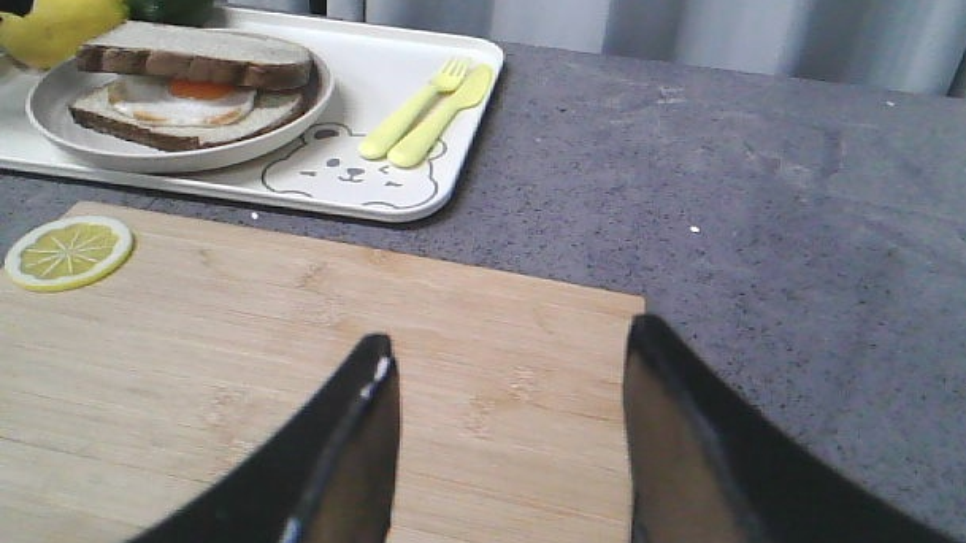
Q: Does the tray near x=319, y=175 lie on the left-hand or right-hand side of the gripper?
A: Left
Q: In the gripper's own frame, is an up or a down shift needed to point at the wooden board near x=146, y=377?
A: Down
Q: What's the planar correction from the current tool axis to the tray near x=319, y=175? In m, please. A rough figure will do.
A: 0.13m left, 0.11m down
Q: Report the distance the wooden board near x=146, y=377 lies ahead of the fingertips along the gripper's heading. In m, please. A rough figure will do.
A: 0.19m
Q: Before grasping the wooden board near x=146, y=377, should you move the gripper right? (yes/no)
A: No
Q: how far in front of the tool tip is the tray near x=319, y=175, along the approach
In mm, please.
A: 377mm
